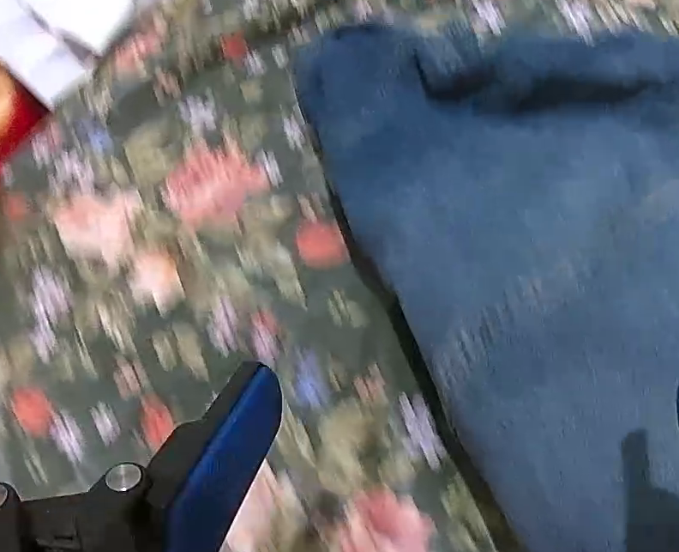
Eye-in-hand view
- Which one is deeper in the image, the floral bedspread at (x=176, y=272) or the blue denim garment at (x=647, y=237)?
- The floral bedspread.
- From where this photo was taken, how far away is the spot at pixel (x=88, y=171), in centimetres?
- 30.0 cm.
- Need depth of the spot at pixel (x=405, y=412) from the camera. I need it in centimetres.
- 22.9 cm.
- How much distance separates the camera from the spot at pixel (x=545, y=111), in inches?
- 8.7 in.
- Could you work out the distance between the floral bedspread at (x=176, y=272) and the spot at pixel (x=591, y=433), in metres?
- 0.216 m.
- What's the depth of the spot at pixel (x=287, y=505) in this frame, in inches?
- 8.4 in.
